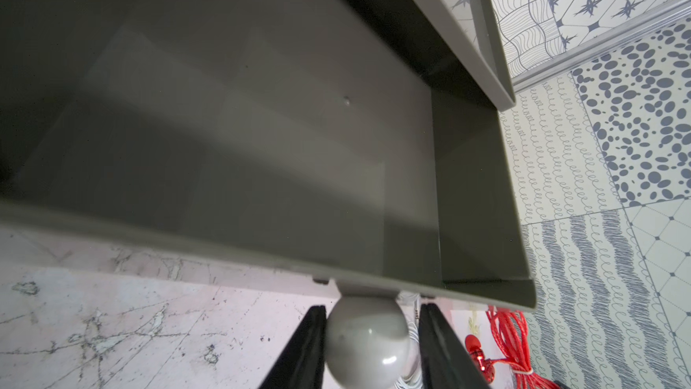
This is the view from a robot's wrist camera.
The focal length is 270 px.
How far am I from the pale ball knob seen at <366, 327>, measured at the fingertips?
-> 0.015 m
